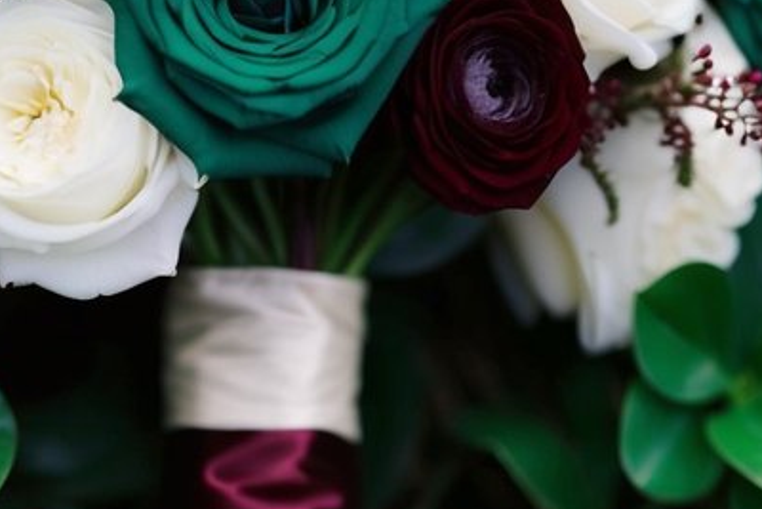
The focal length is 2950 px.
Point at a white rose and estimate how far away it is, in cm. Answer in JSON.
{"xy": [642, 218], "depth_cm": 78.9}
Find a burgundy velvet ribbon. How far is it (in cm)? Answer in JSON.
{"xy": [260, 502], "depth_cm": 77.9}
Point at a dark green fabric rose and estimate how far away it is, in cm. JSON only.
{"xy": [265, 6], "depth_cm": 70.6}
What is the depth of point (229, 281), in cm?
77.7
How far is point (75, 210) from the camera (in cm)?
70.0
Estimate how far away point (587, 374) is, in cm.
86.5
